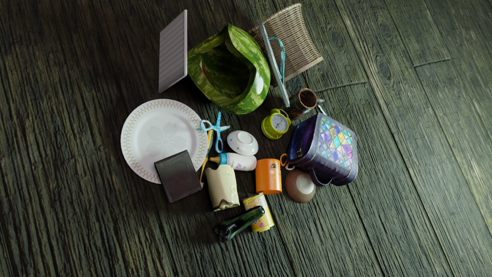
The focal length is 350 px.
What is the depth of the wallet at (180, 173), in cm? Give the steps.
Edge pixels: (170, 156), (186, 196)
Actual span parallel to the image plane ≈ 11.9 cm
Apparent span = √((186 − 170)² + (196 − 156)²) = 43 px
Depth = focal length × actual span ÷ apparent span = 350 × 11.9 ÷ 43 = 96.9 cm
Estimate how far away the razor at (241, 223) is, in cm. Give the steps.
Edge pixels: (217, 238), (262, 206)
Actual span parallel to the image plane ≈ 15.2 cm
Apparent span = √((262 − 217)² + (238 − 206)²) = 55 px
Depth = focal length × actual span ÷ apparent span = 350 × 15.2 ÷ 55 = 96.7 cm
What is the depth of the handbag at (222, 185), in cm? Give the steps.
Edge pixels: (219, 165), (228, 208)
Actual span parallel to the image plane ≈ 12.3 cm
Apparent span = √((228 − 219)² + (208 − 165)²) = 44 px
Depth = focal length × actual span ÷ apparent span = 350 × 12.3 ÷ 44 = 97.8 cm
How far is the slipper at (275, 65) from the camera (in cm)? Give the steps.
Edge pixels: (259, 22), (288, 107)
Actual span parallel to the image plane ≈ 26.7 cm
Apparent span = √((288 − 259)² + (107 − 22)²) = 90 px
Depth = focal length × actual span ÷ apparent span = 350 × 26.7 ÷ 90 = 103.8 cm
